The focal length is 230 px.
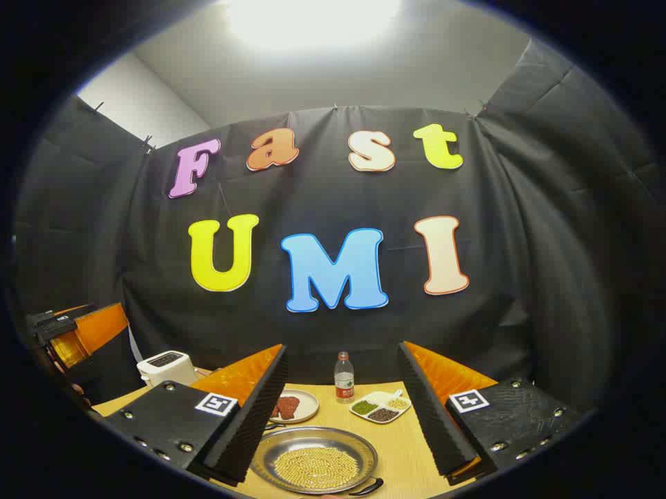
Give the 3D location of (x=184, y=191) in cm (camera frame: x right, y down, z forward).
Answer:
(-70.5, -31.6, 85.8)

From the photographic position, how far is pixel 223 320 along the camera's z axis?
0.745 meters

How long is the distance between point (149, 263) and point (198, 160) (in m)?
0.606

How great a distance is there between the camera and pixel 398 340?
2.253ft

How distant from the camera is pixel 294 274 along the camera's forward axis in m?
0.758

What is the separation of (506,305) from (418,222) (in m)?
0.499

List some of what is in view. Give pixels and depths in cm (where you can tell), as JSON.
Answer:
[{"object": "pot", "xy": [317, 459]}, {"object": "round plate", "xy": [293, 405], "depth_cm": 52.2}, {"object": "divided dish", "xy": [381, 407], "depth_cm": 49.1}, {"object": "white toaster", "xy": [166, 366], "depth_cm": 44.5}, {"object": "bottle", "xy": [344, 378], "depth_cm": 56.1}]

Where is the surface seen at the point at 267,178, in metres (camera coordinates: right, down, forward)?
(-0.268, -0.329, 0.839)

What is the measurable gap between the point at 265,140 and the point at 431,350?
1.214 m

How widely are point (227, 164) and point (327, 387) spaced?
1123 millimetres

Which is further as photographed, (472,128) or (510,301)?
(472,128)

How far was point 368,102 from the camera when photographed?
1909 millimetres

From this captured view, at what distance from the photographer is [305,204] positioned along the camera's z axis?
2.656 feet

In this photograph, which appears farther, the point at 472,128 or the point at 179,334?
the point at 472,128

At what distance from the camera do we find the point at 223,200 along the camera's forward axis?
0.834 meters

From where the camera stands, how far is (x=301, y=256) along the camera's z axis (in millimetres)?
767

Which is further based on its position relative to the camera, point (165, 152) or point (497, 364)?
point (165, 152)

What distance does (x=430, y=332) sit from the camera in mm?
673
